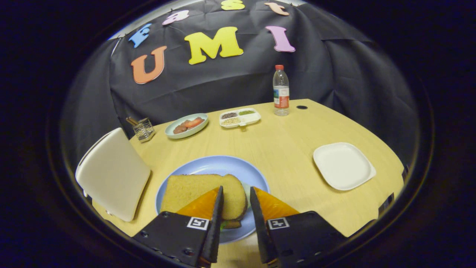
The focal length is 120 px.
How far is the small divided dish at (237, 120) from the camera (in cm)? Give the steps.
True size ≈ 16.7 cm
Edge pixels: (219, 121), (259, 114)
Size in the image = √((259 - 219)² + (121 - 114)²) = 41 px
Depth = focal length · true size / size in the image = 120 · 16.7 / 41 = 48.9 cm
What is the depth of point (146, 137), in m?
0.43
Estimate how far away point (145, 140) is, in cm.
43.1
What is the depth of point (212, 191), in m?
0.13
